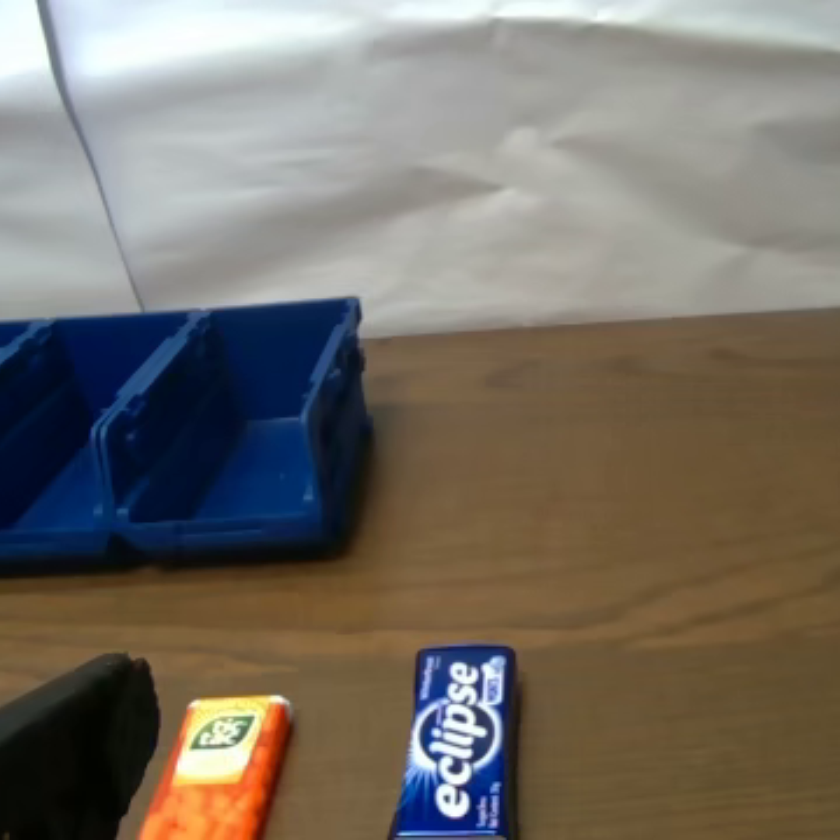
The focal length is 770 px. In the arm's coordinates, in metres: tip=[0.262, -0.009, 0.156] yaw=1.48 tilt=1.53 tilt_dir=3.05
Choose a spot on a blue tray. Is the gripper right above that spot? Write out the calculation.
Blue tray: pixel (22, 442)
Where the gripper would land: below the picture
Error right in the picture: about -0.287 m
Error up in the picture: about 0.280 m
Picture right, in the arm's axes = (cos(yaw), sin(yaw)) = (cos(1.48), sin(1.48)) = (0.091, 0.996)
Picture up, in the arm's axes = (-sin(yaw), cos(yaw)) = (-0.996, 0.091)
Move = error right * picture right + error up * picture up = -0.287 * (0.091, 0.996) + 0.280 * (-0.996, 0.091) = (-0.305, -0.260) m
Target = tip + move = (0.262, -0.009) + (-0.305, -0.260) = (-0.043, -0.269) m
Length of the move = sqrt((-0.305)^2 + (-0.260)^2) = 0.401 m
Lined up (within 0.02 m)? 0.401 >= 0.02, so no
